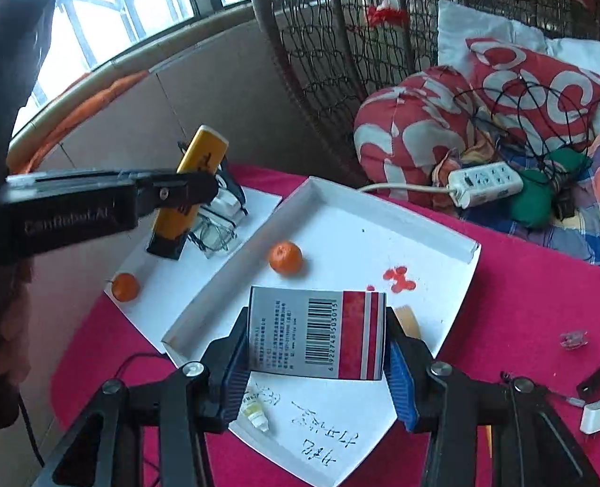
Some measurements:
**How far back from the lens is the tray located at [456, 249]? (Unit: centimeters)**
Approximately 31.8 cm.

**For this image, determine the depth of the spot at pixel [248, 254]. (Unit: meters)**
Approximately 0.379 m.

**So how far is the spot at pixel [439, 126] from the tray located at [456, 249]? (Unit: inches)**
Approximately 8.6 in.

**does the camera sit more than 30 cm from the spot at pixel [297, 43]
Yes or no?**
Yes.

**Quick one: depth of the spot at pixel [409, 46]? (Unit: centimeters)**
Approximately 55.7 cm.

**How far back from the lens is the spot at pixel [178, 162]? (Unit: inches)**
Approximately 19.5 in.

